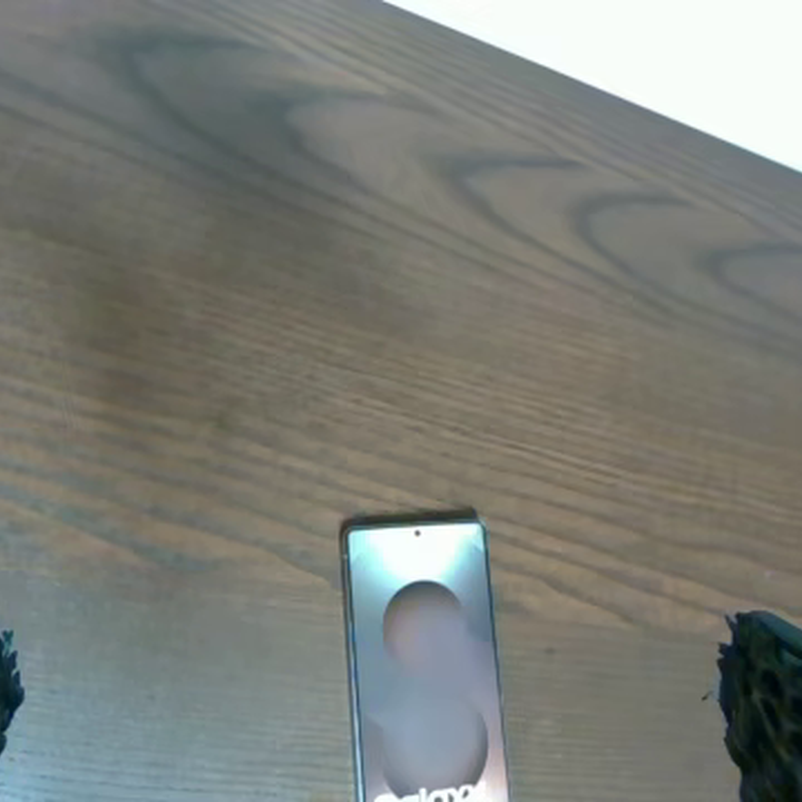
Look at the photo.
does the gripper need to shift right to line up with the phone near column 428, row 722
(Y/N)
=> Y
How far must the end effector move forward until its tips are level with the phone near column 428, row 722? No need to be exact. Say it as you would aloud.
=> One hundred seventy-three millimetres
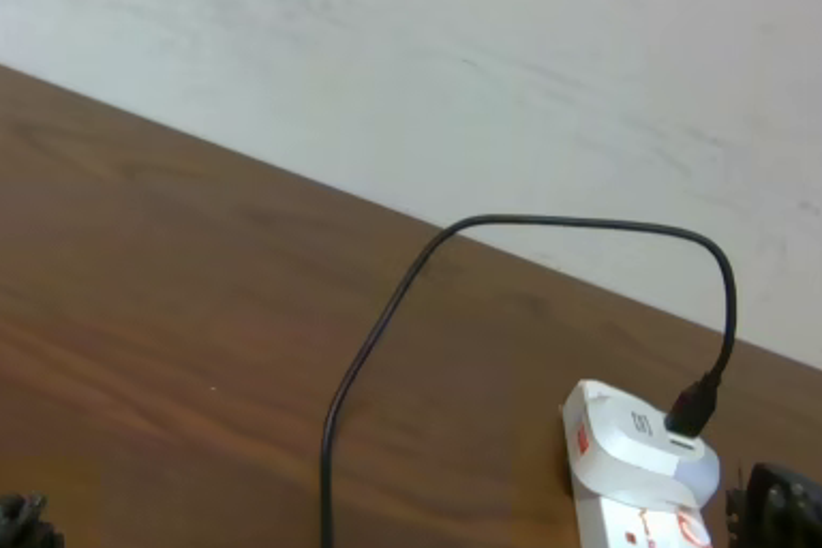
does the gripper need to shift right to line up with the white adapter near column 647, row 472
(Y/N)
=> Y
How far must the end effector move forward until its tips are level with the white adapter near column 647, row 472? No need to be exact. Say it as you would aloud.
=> One hundred ninety-eight millimetres
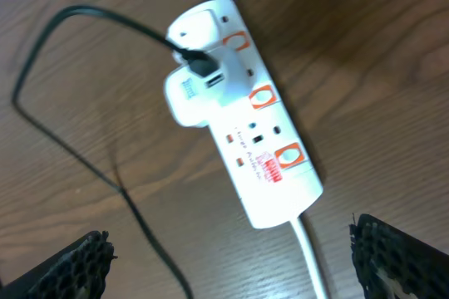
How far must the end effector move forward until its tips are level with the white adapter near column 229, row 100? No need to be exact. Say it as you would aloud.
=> One hundred thirty-one millimetres
